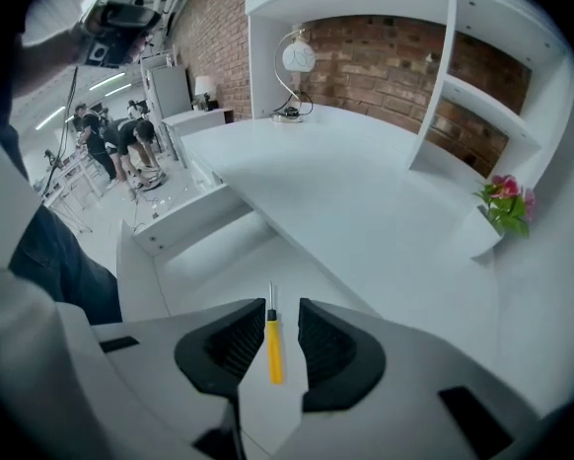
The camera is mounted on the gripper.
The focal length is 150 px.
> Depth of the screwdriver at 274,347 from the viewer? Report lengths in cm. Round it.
20 centimetres
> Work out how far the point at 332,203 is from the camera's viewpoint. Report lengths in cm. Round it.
22 centimetres
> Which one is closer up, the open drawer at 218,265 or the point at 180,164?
the open drawer at 218,265
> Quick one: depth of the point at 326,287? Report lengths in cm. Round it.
27 centimetres
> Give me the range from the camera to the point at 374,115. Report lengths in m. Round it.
0.50 metres
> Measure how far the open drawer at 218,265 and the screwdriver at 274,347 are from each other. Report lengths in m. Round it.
0.19 metres
